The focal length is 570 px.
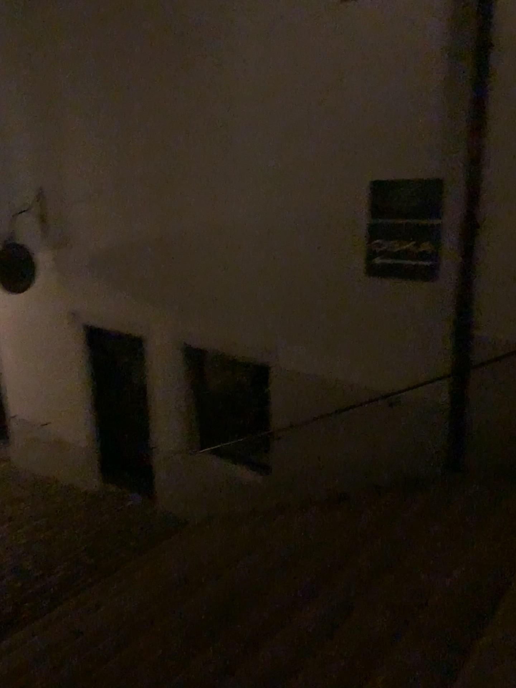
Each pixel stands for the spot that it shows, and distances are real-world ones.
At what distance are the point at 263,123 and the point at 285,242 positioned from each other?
0.97m

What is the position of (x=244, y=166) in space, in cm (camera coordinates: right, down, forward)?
(-11, -146, 490)

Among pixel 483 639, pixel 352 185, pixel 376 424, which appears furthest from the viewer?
pixel 376 424

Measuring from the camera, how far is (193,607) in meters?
3.66

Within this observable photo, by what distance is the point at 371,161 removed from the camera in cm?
414

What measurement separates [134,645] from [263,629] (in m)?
1.07

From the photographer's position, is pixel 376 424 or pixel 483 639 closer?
pixel 483 639

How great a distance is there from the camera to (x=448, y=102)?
3715 mm

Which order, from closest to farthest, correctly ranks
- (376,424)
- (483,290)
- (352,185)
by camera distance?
(483,290) < (352,185) < (376,424)

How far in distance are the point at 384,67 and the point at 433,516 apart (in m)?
3.03

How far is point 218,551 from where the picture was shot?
4676mm

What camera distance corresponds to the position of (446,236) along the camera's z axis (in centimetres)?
390

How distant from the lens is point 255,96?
15.2ft

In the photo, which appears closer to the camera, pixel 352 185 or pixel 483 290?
pixel 483 290

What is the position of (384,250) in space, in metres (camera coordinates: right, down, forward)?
(0.95, -0.64, 4.23)

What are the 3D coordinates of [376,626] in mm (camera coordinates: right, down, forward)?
(530, 1286, 2523)

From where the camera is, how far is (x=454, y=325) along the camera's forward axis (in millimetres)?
3963

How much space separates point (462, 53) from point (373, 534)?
3.11m

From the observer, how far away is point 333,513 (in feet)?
14.7

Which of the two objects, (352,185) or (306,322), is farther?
(306,322)

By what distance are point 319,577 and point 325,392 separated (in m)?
1.90

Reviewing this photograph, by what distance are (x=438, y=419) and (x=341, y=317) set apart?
1.09 m

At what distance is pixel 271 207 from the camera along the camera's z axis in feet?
15.7
